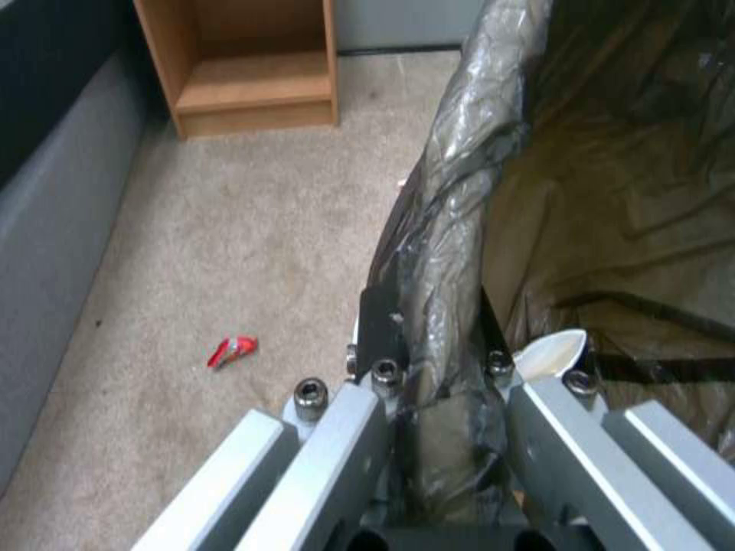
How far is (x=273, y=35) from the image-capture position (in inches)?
42.35

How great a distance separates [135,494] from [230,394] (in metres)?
0.146

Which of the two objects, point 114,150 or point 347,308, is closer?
point 347,308

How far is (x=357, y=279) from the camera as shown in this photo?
67.0cm

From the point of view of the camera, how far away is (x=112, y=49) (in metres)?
0.767

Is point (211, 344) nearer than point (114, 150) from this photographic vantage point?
Yes

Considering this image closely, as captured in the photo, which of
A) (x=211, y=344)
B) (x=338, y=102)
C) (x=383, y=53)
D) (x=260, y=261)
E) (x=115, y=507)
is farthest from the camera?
(x=383, y=53)

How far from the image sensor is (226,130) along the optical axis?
92.8cm

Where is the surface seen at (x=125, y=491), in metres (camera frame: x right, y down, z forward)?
(-0.309, 0.203, 0.484)

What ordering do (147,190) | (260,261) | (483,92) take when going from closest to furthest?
(483,92)
(260,261)
(147,190)

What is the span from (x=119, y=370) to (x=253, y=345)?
205 mm

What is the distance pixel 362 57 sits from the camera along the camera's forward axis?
1142 millimetres

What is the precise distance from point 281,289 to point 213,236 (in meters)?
0.183

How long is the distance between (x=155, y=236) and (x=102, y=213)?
9.9cm

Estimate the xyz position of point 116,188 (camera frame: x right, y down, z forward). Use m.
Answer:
(-0.517, -0.144, 0.781)

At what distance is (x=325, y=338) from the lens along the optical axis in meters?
0.603

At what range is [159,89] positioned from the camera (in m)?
0.982

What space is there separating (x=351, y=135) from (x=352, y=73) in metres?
0.253

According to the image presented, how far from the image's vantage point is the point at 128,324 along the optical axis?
62.5 cm

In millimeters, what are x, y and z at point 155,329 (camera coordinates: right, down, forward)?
(-346, 60, 619)

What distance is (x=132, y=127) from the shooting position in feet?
2.872

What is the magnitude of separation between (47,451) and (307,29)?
0.959m

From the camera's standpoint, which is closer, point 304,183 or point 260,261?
point 260,261
